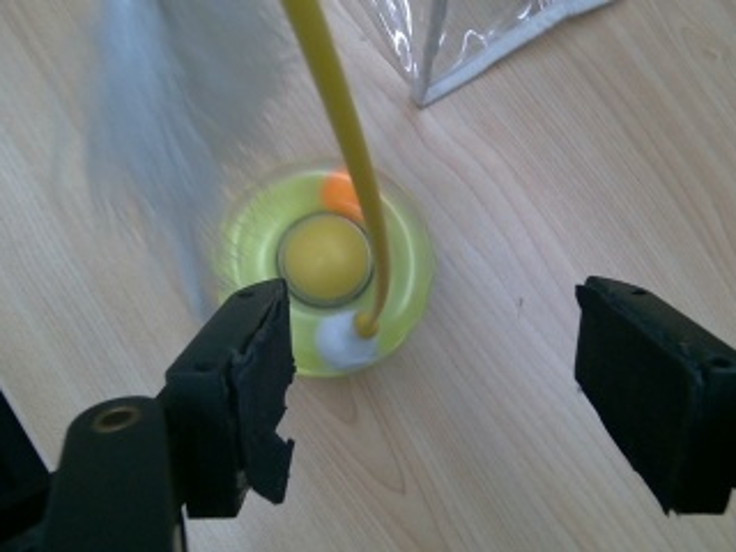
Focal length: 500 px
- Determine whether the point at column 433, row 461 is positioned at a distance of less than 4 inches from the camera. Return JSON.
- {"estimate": false}
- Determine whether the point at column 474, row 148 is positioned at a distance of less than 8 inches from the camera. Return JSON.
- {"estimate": false}
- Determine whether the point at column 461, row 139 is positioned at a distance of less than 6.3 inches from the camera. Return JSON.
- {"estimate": false}
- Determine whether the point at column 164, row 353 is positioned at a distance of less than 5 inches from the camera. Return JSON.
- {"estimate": false}
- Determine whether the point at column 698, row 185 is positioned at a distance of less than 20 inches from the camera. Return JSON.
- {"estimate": true}
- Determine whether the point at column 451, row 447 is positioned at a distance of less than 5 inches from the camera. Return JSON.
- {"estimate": false}
